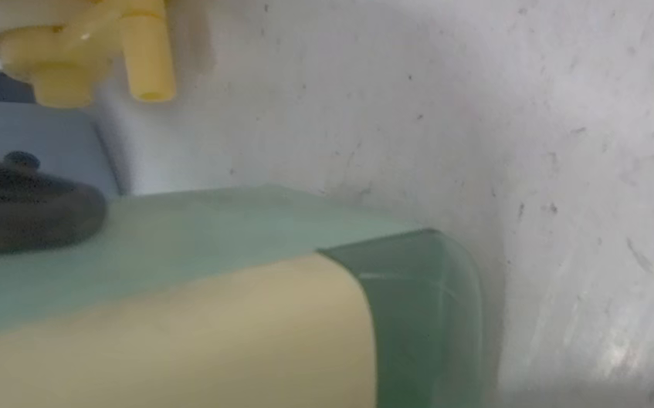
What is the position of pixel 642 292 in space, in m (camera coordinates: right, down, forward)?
(0.051, 0.014, 0.075)

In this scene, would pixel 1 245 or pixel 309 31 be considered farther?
pixel 309 31

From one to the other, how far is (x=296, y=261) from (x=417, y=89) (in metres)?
0.045

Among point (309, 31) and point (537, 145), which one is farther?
point (309, 31)

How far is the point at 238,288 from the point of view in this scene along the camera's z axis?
76mm

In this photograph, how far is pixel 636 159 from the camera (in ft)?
0.242

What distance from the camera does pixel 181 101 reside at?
179 mm

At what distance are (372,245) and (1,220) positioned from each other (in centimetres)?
5.0

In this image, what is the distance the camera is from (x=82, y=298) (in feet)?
0.231

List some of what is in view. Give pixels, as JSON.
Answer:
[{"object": "tray", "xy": [415, 322]}]

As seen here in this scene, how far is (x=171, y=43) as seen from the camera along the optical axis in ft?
0.591

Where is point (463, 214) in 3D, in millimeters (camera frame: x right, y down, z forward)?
(28, 2, 101)

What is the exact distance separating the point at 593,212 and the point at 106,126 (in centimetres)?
18.6

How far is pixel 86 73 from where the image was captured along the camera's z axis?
183 millimetres

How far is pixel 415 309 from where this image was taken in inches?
3.46

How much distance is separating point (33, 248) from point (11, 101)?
14.7cm

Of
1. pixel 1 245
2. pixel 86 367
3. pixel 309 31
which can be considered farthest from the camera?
pixel 309 31

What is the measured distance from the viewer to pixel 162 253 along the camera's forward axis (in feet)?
0.282
